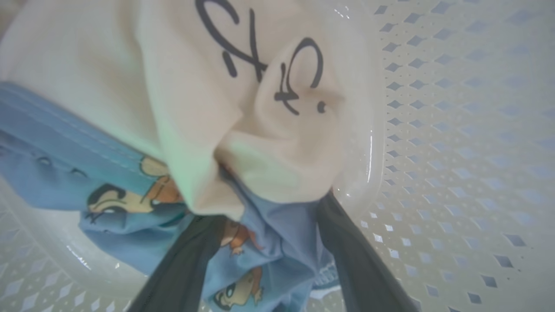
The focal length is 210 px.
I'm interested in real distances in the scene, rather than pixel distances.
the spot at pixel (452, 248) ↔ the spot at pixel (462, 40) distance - 0.112 metres
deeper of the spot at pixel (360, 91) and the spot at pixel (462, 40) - the spot at pixel (360, 91)
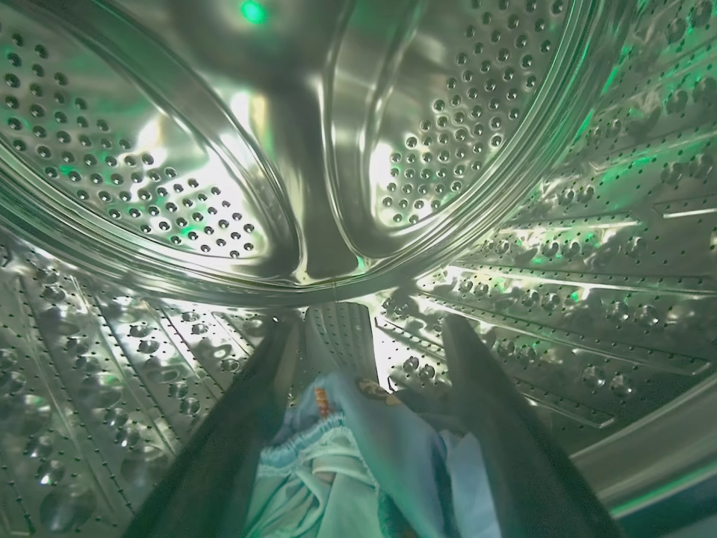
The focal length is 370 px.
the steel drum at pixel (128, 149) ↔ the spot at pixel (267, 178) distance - 0.112 metres
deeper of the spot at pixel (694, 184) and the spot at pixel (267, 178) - the spot at pixel (267, 178)
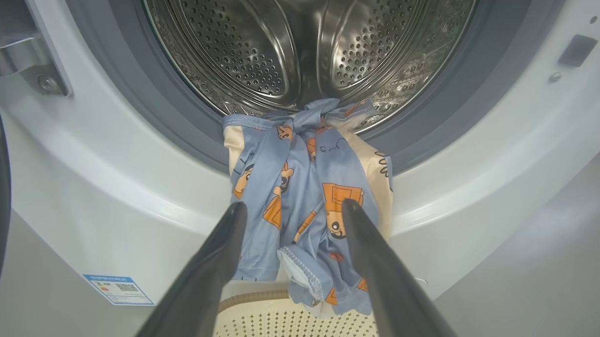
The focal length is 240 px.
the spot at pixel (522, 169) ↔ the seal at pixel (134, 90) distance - 0.357 metres
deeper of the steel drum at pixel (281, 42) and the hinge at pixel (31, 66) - the steel drum
